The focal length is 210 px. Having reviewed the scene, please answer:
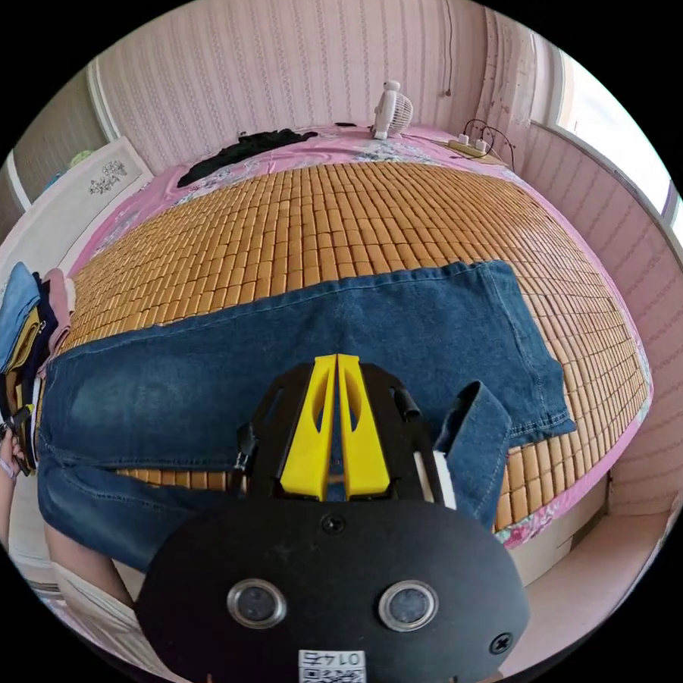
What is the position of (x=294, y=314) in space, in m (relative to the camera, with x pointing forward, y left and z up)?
(0.261, 0.059, 0.035)

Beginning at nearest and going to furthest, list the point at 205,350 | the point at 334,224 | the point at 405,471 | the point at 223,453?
the point at 405,471 → the point at 223,453 → the point at 205,350 → the point at 334,224

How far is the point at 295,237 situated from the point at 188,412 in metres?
0.33

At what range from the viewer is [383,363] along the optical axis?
0.22m

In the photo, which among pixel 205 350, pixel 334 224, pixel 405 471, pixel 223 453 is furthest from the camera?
pixel 334 224

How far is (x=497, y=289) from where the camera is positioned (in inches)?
10.42

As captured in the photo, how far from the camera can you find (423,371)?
218 millimetres

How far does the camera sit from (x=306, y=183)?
18.85 inches

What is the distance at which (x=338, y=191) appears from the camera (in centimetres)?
44.0

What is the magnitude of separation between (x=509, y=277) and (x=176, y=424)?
522 millimetres

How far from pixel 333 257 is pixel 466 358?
0.24 m

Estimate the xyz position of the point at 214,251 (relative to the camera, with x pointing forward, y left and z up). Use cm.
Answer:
(36.4, 25.4, 18.6)

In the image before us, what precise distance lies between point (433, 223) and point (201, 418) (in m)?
0.50

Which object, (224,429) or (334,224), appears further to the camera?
(334,224)

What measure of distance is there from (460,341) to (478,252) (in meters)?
0.22

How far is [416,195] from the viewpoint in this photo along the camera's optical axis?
16.82 inches

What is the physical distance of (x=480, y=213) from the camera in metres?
0.40

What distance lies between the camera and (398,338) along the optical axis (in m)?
0.24

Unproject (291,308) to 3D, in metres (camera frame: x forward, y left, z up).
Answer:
(0.266, 0.064, 0.042)

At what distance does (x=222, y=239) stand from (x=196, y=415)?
0.36 m

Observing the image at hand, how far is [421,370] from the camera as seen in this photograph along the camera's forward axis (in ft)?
0.71

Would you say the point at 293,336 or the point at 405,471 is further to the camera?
the point at 293,336

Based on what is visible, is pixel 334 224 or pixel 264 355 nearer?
pixel 264 355
